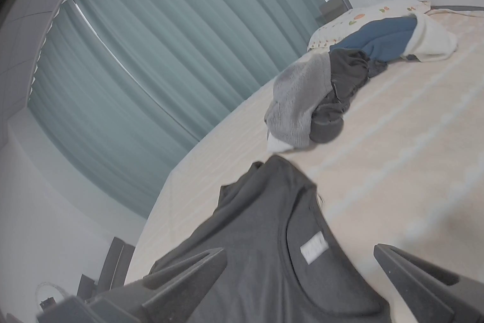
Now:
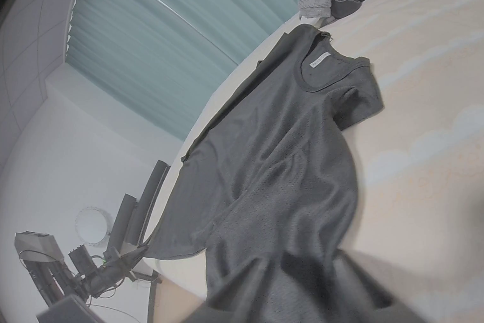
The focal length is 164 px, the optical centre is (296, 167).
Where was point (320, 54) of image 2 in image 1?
[311, 231]
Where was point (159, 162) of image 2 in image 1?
[115, 239]
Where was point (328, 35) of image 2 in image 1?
[314, 187]
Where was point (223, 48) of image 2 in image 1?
[181, 122]
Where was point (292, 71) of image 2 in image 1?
[276, 247]
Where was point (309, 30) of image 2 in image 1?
[286, 168]
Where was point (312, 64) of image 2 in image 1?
[304, 252]
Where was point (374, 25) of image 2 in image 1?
[379, 196]
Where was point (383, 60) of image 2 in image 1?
hidden
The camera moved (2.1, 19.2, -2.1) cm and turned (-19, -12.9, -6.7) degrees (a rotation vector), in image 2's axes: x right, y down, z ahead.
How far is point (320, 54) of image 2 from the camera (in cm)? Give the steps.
In image 1: (311, 231)
Lens distortion: too large to triangulate
Depth by eye: about 22.3 cm
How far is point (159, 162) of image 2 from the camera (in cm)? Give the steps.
In image 1: (115, 239)
Lens distortion: too large to triangulate
Depth by eye: about 191.1 cm
